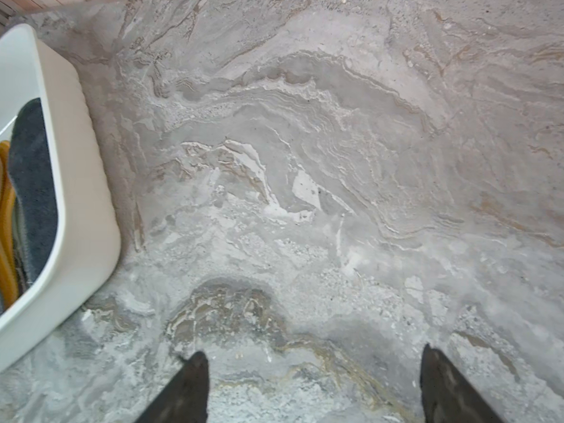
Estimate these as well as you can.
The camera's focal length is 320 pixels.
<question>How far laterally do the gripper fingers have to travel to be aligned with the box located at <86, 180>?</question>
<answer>Left by 0.231 m.</answer>
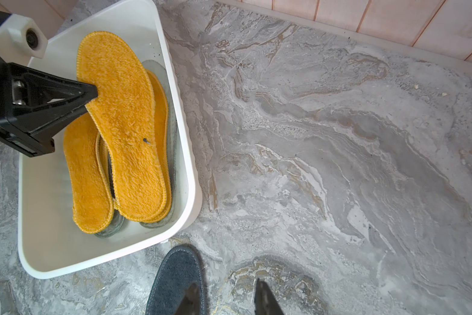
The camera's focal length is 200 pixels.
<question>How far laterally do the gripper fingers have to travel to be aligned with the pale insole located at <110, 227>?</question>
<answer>Left by 0.175 m.</answer>
